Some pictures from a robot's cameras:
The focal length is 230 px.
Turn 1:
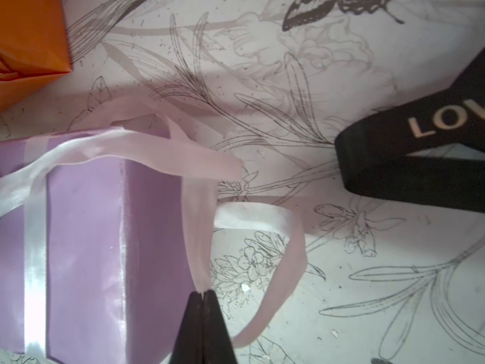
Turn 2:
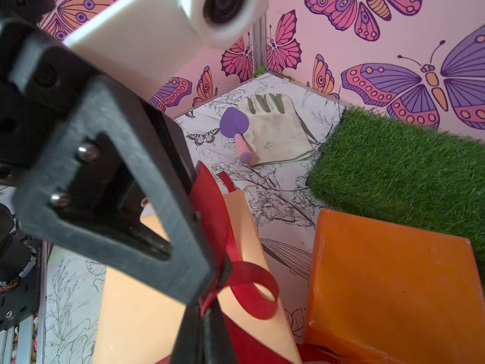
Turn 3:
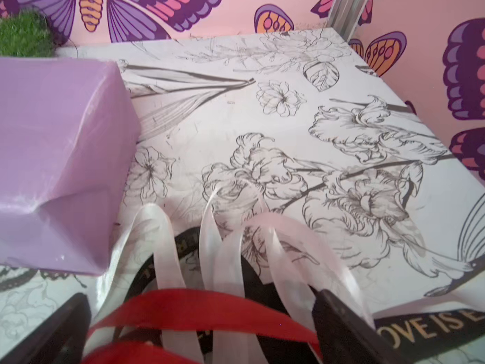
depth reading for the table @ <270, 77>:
31.1 cm
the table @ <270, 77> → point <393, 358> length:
29.4 cm
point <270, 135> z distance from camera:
25.2 cm
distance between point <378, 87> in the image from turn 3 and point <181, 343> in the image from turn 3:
33.6 cm
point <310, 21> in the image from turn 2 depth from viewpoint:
60.7 cm
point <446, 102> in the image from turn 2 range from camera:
47.7 cm
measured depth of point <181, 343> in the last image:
12.3 cm
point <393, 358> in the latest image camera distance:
7.2 cm
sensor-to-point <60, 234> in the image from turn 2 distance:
7.8 cm
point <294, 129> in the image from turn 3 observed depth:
26.0 cm
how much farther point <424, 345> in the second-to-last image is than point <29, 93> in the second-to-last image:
16.4 cm
